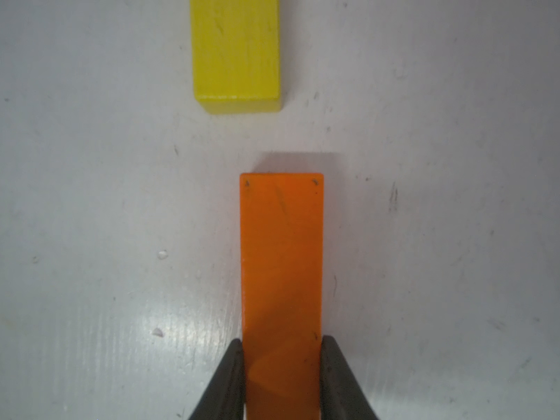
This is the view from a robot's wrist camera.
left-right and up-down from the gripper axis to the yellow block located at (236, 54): 13 mm left, then 97 mm up
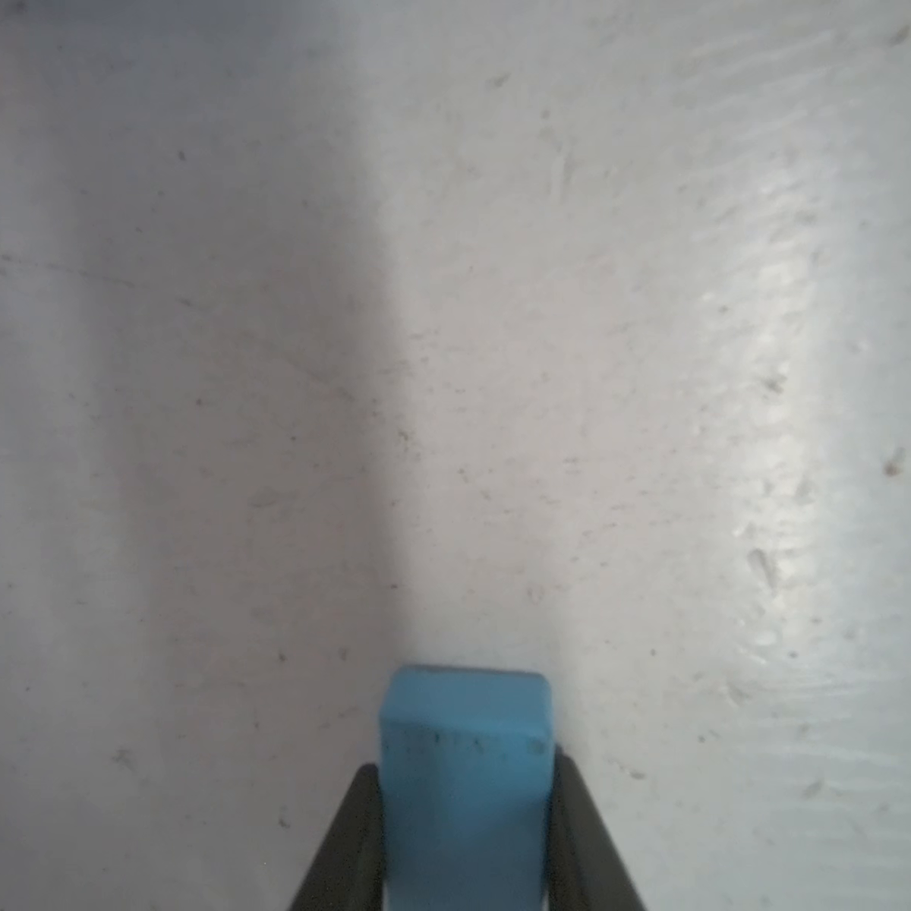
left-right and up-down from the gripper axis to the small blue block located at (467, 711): 5 mm right, then 23 mm up
